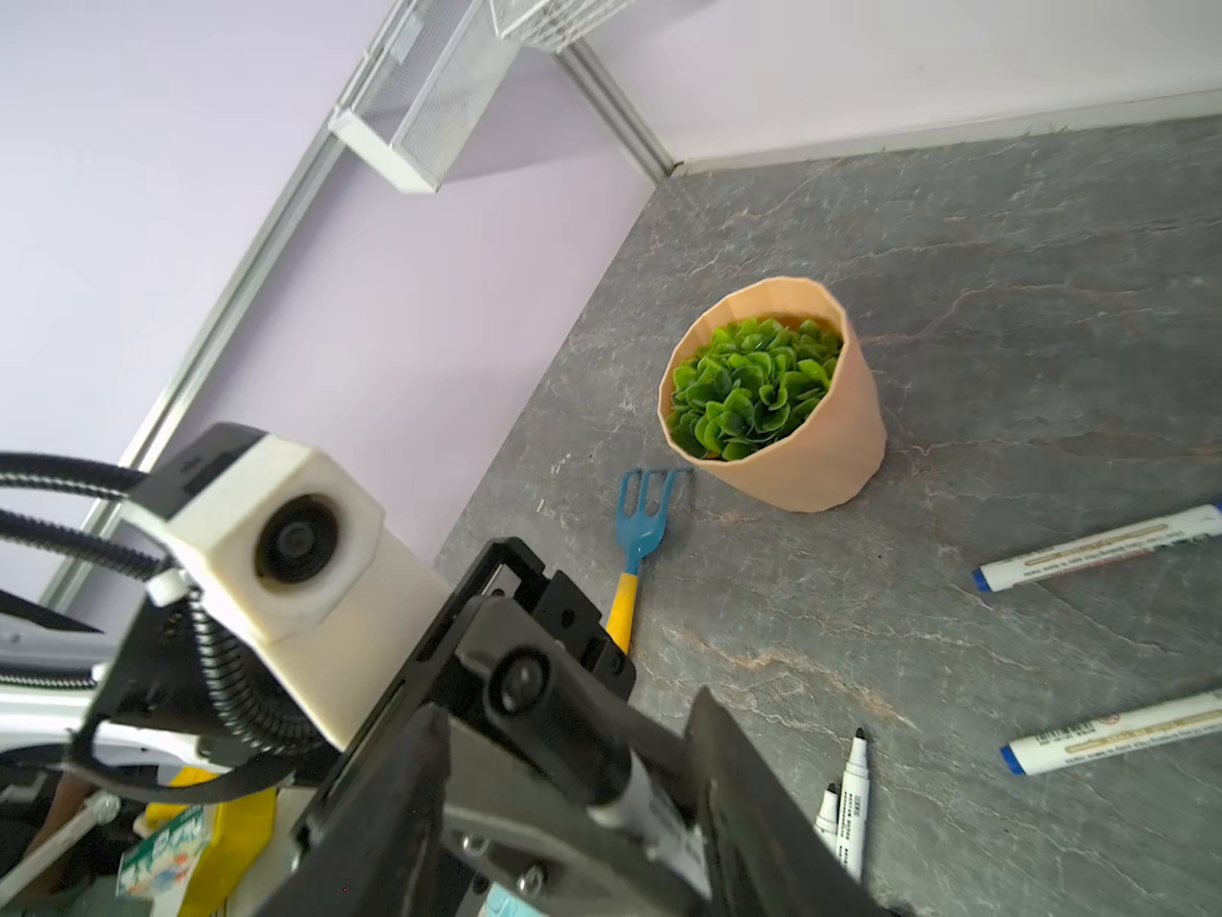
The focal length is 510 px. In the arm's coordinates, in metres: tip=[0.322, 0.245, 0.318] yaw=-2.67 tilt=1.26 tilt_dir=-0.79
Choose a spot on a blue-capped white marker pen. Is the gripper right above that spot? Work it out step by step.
Blue-capped white marker pen: pixel (1169, 724)
Where the gripper would land: (564, 734)
Gap right in the image ≈ 0.092 m
Gap up in the image ≈ 0.027 m
Image right, in the arm's axes = (cos(yaw), sin(yaw)) = (cos(-2.67), sin(-2.67)) = (-0.891, -0.454)
Image up, in the arm's axes = (-sin(yaw), cos(yaw)) = (0.454, -0.891)
Move = gap right · image right + gap up · image up = 0.092 · (-0.891, -0.454) + 0.027 · (0.454, -0.891) = (-0.070, -0.066) m
New position = tip + move = (0.322, 0.245) + (-0.070, -0.066) = (0.252, 0.179) m
Length of the move = √((-0.070)² + (-0.066)²) = 0.096 m
Lined up (within 0.02 m)? 0.096 ≥ 0.02, so no
